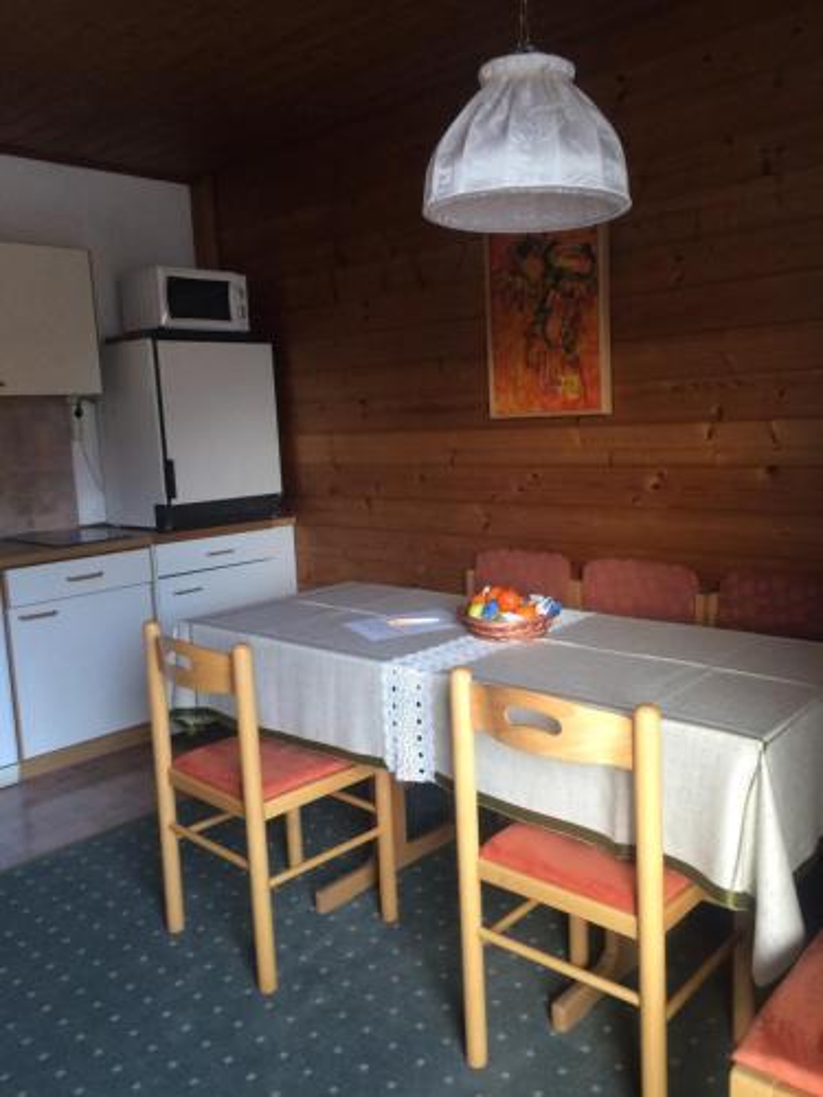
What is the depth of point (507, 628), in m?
2.309
